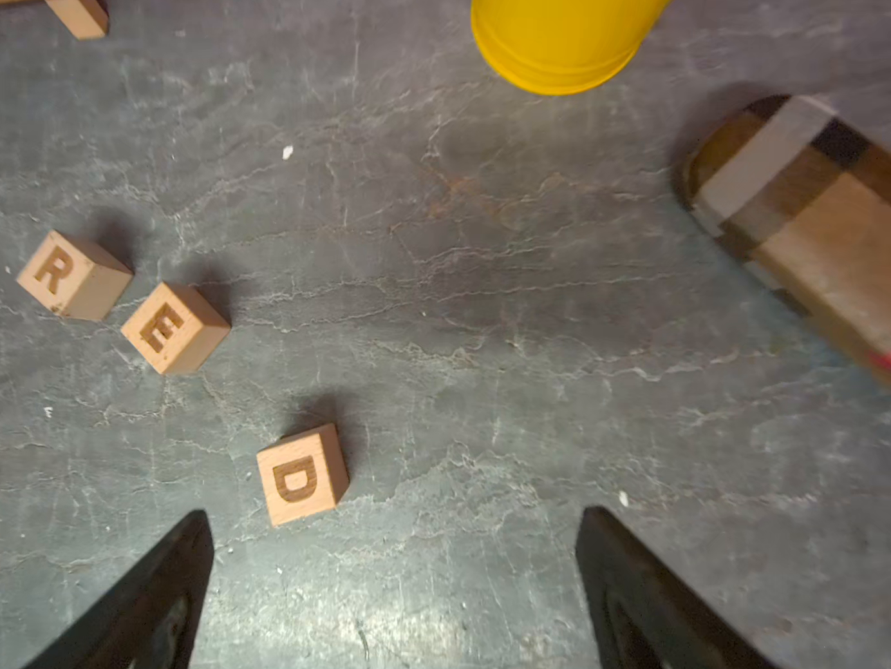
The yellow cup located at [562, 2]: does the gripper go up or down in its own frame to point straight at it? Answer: Move up.
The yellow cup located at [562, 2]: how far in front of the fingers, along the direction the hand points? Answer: Looks like 144 mm.
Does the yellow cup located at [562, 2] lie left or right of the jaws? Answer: That's right.
